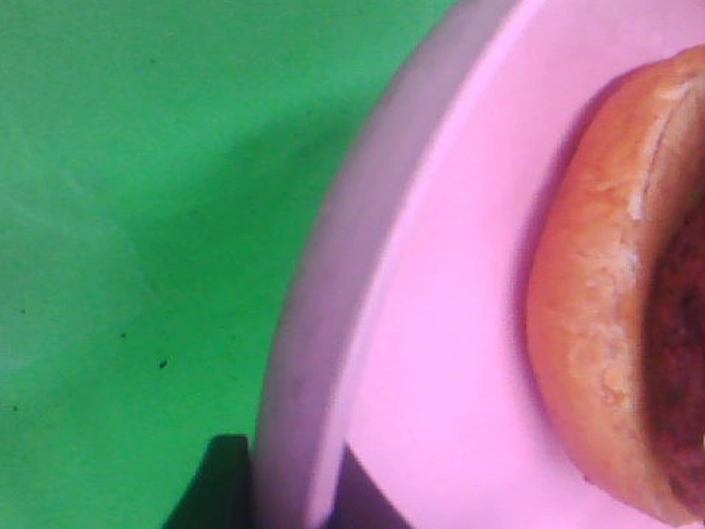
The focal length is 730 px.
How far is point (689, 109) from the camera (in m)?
0.134
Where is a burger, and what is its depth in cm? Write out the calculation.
Location: (611, 350)
Opposite edges: (625, 75), (625, 503)
Size in the image = 503 - 75 = 428 px
True size ≈ 8.4 cm
Distance from the camera = focal length · true size / size in the image = 730 · 8.4 / 428 = 14.3 cm
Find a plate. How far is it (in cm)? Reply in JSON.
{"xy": [436, 411], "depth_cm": 13.9}
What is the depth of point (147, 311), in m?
0.276
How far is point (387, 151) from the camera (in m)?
0.095
